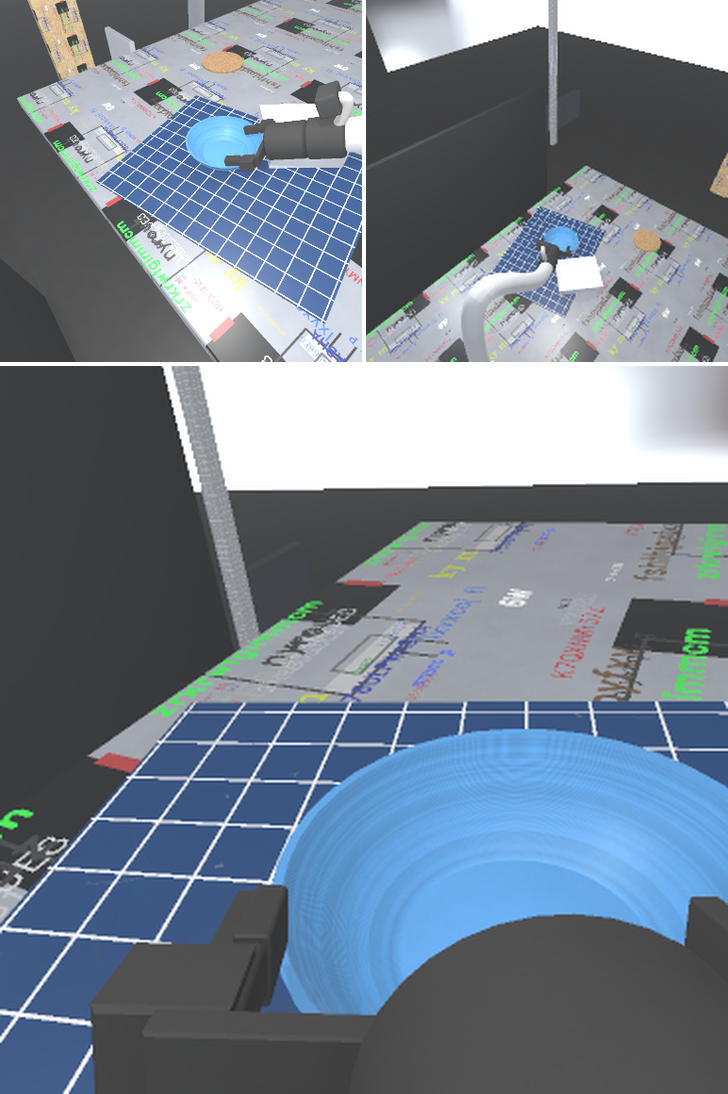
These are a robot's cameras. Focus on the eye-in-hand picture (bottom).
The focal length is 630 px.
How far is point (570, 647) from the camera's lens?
34.7cm

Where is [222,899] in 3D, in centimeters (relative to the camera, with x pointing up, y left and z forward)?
(-5.7, 4.8, 21.5)

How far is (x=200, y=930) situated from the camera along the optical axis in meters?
0.204

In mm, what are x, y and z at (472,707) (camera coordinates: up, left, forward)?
(11, -52, 301)

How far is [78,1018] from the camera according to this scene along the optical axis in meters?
0.182

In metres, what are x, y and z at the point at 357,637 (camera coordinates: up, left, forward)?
(0.058, 0.003, 0.394)

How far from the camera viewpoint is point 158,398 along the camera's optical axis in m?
0.672

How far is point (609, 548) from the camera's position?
0.481 metres

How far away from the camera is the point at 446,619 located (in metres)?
0.401

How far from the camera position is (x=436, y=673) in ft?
1.117

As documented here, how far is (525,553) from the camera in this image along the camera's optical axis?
19.40 inches

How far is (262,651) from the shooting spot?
39.4cm
